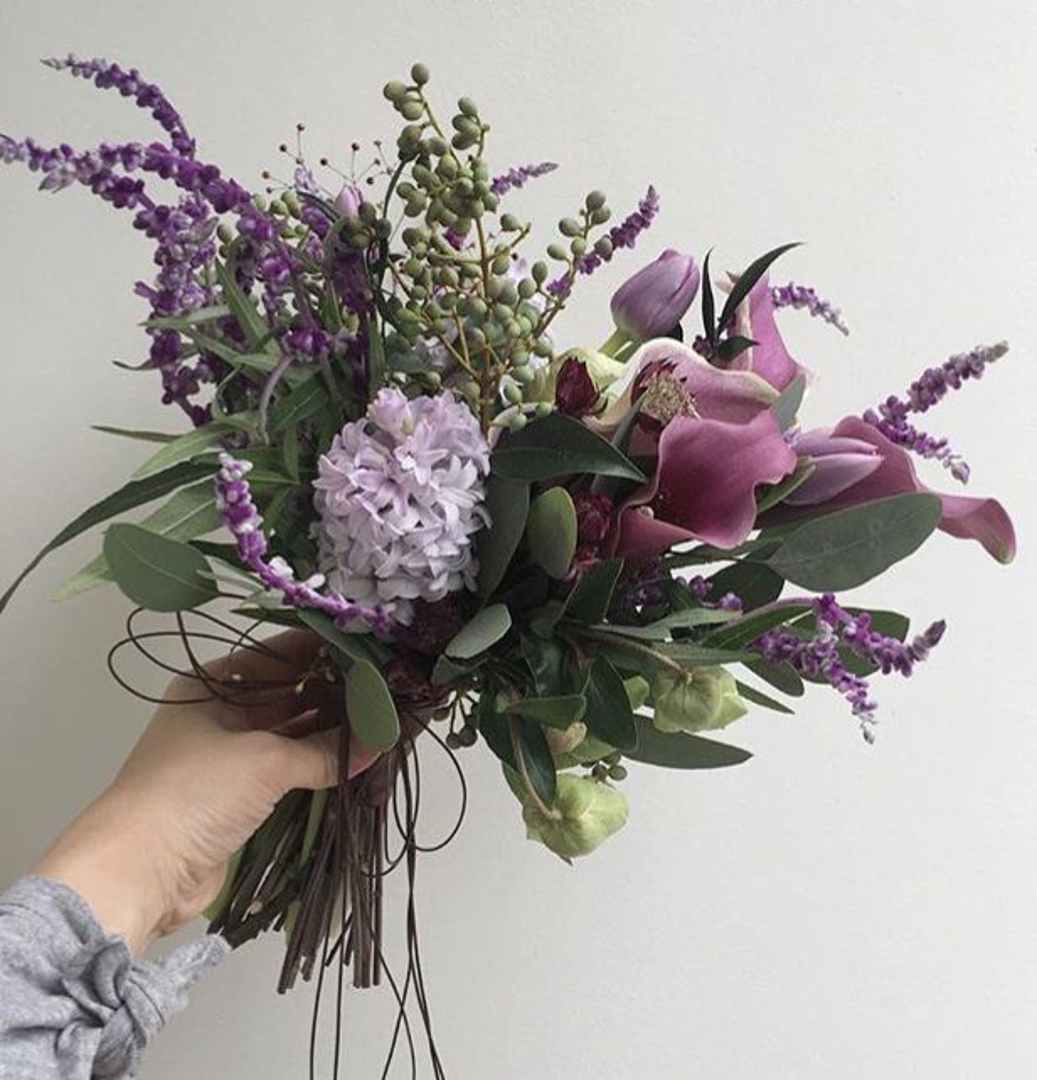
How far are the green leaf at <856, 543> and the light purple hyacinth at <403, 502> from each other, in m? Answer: approx 0.196 metres
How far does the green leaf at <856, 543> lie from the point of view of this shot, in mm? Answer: Depth: 812 millimetres.
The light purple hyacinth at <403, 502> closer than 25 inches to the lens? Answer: no
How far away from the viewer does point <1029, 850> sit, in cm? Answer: Maybe 109.8 centimetres.
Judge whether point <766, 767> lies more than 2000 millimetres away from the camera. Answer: no
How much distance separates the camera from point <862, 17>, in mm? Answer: The depth is 1094 millimetres.
